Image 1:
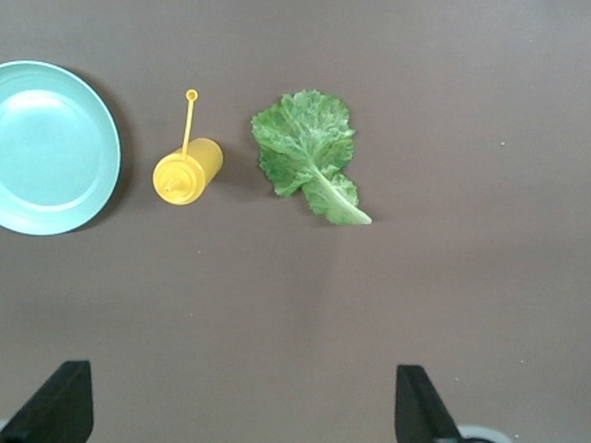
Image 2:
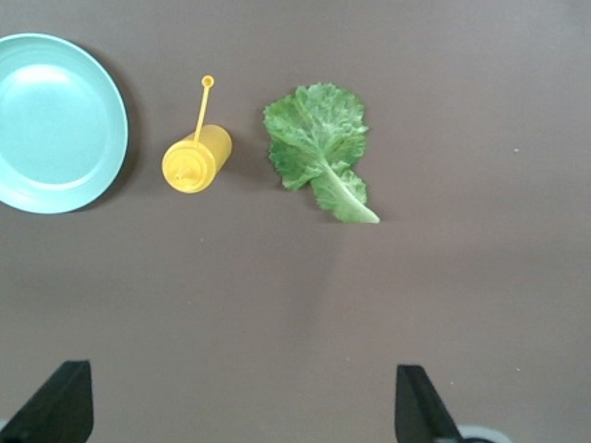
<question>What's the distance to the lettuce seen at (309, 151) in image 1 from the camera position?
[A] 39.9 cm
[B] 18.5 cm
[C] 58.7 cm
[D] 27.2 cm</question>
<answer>[C] 58.7 cm</answer>
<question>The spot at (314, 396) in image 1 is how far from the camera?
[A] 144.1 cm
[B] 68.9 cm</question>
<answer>[B] 68.9 cm</answer>
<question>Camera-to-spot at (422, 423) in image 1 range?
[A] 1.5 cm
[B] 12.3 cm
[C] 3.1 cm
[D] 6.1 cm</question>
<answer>[B] 12.3 cm</answer>
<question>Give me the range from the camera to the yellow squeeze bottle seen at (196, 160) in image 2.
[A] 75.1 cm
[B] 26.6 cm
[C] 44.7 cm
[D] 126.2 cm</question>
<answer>[C] 44.7 cm</answer>
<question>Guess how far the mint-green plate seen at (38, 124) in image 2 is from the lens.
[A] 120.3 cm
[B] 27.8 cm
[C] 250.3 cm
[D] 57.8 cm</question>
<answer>[D] 57.8 cm</answer>
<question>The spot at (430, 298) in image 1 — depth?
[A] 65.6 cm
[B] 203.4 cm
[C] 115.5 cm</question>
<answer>[A] 65.6 cm</answer>
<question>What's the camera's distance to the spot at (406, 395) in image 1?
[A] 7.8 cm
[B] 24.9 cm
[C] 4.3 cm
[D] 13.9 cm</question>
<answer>[D] 13.9 cm</answer>
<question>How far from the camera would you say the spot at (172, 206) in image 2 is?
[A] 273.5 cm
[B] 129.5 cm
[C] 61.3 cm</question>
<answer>[C] 61.3 cm</answer>
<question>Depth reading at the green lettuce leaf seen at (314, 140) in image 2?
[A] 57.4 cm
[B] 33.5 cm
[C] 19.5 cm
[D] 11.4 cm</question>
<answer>[A] 57.4 cm</answer>
